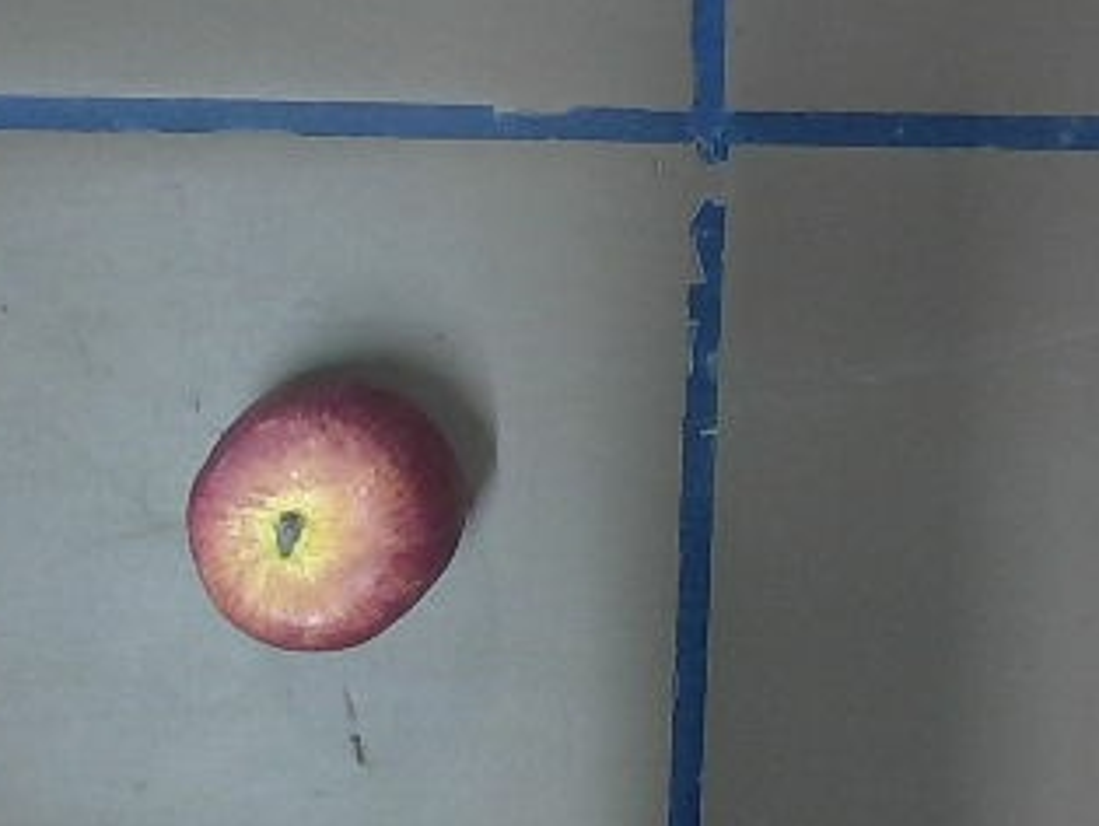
Which side of the image should the red apple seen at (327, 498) move toward to become horizontally centred?
Right

Given a 6 centimetres finger opening, is the red apple narrow enough? Answer yes or no.
No

